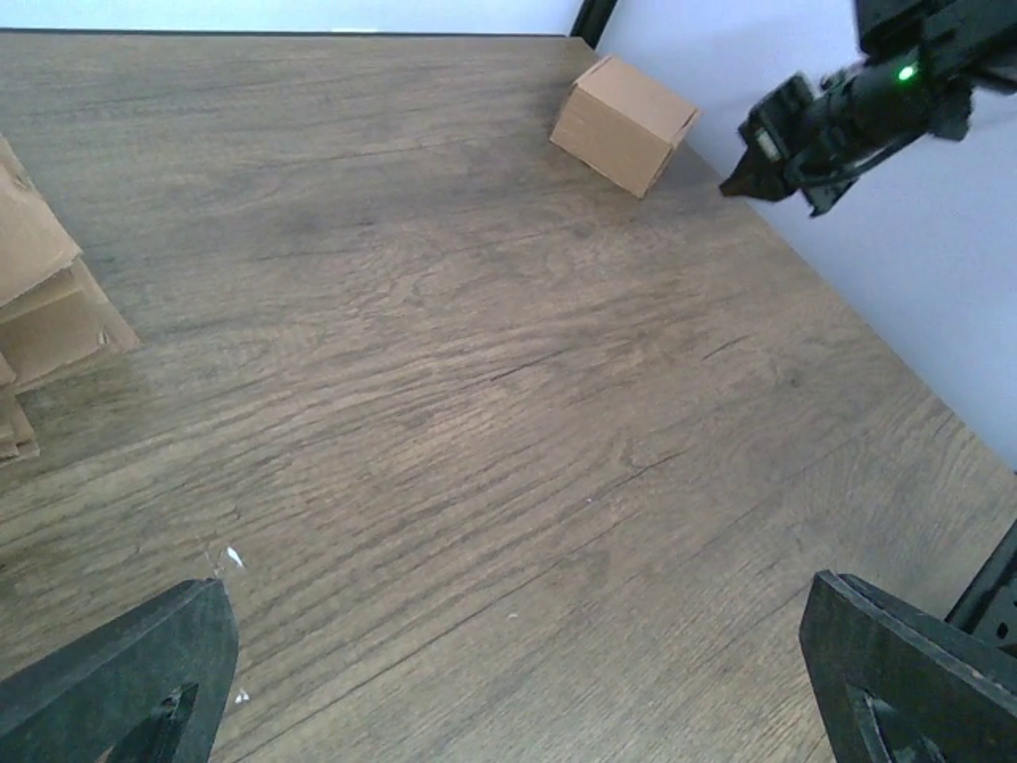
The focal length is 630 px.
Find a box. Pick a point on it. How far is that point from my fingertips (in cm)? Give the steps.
Where the fingertips would meet: pixel (518, 613), depth ≈ 9.5 cm
Box: pixel (623, 123), depth ≈ 58.1 cm
Ahead = object depth - fingertip depth = 58.1 - 9.5 = 48.6 cm
Right of the fingertips ≈ 10.1 cm
Down from the fingertips ≈ -28.2 cm
Distance = sqrt(ahead^2 + right^2 + down^2) = sqrt(48.6^2 + 10.1^2 + (-28.2)^2) = 57.1 cm
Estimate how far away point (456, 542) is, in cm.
34.3
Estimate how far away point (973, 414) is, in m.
0.623
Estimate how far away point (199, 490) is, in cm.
31.2
